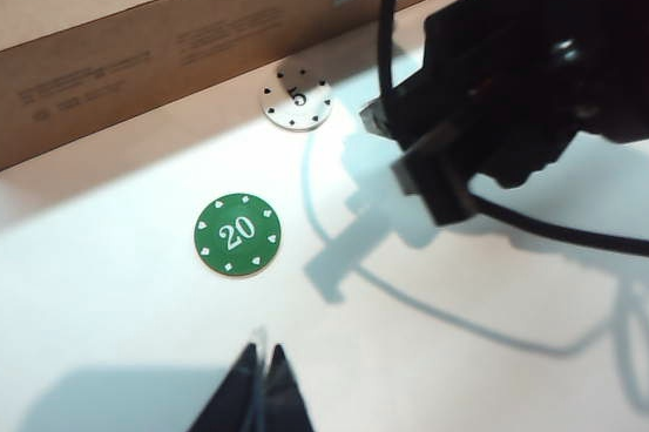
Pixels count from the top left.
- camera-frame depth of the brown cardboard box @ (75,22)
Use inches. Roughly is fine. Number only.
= 8
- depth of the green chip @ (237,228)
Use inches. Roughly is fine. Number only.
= 9
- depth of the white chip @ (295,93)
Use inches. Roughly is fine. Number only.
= 11
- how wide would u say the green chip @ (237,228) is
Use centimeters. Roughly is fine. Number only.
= 4
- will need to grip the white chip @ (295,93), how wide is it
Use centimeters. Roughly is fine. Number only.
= 4
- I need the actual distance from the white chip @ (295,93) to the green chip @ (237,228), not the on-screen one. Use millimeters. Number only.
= 80
